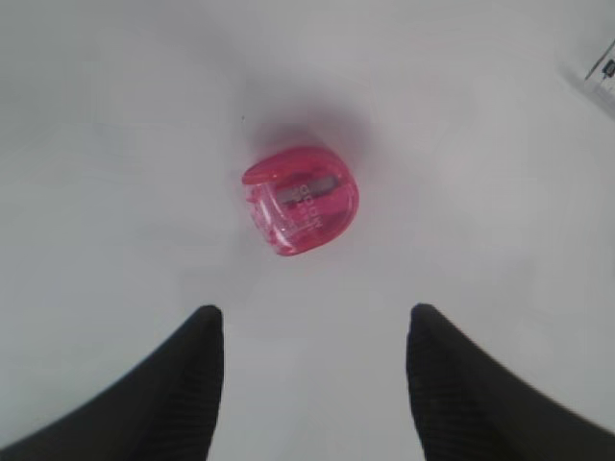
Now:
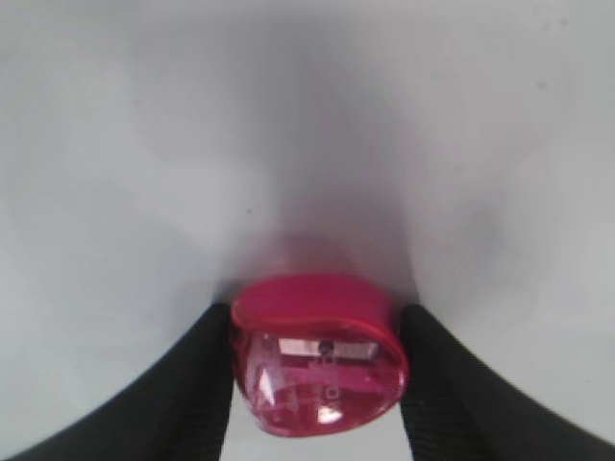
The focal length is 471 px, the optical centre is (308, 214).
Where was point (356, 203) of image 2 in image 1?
[302, 100]
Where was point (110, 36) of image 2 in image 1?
[140, 31]
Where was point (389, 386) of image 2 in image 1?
[347, 202]
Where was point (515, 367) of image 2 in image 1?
[437, 193]
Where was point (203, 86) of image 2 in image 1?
[196, 48]
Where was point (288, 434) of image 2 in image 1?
[293, 252]
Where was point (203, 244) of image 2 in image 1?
[218, 149]
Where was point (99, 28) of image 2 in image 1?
[134, 28]
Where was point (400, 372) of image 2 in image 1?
[351, 191]
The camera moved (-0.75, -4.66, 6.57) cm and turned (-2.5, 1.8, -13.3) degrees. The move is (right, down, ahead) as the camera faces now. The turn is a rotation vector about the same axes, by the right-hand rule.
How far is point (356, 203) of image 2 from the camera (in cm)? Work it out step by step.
In image 1: (302, 100)
Lens distortion: small
Without the rotation = (302, 100) rotated by (2.5, -1.8, 13.3) degrees = (316, 78)
Parallax in y = 78 - 203 = -125 px
Pixels from centre = 78 - 214 = -136 px
Depth = (focal length · move down - pixels from centre · move ahead) / parallax = (471 · (-4.66) - (-136) · 6.57) / (-125) = (-2194.86 - (-893.52)) / (-125) = -1301.34 / (-125) = 10.4 cm
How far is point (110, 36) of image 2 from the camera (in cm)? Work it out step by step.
In image 1: (140, 31)
Lens distortion: small
Without the rotation = (140, 31) rotated by (2.5, -1.8, 13.3) degrees = (170, -32)
Parallax in y = -32 - 36 = -68 px
Pixels from centre = -32 - 214 = -246 px
Depth = (focal length · move down - pixels from centre · move ahead) / parallax = (471 · (-4.66) - (-246) · 6.57) / (-68) = (-2194.86 - (-1616.22)) / (-68) = -578.64 / (-68) = 8.5 cm
